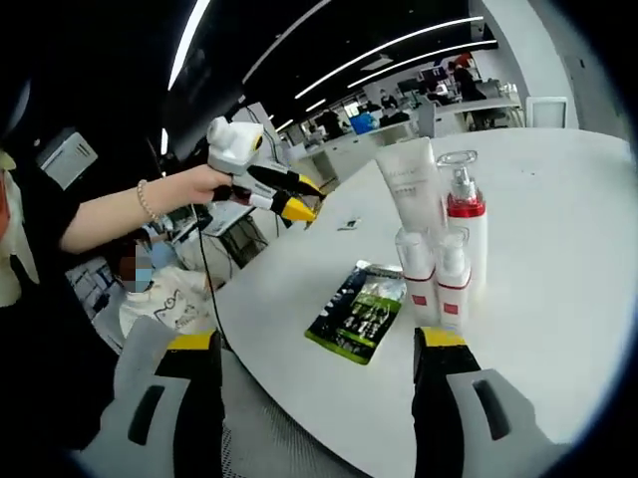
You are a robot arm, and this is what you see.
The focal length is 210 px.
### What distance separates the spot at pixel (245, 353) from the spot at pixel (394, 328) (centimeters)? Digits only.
23.7

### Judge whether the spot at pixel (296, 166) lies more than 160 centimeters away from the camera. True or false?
true

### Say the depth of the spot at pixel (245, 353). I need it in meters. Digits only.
0.299

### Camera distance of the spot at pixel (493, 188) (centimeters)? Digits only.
32.9

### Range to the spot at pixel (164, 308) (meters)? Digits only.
0.637

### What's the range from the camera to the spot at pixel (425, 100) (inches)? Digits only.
99.8

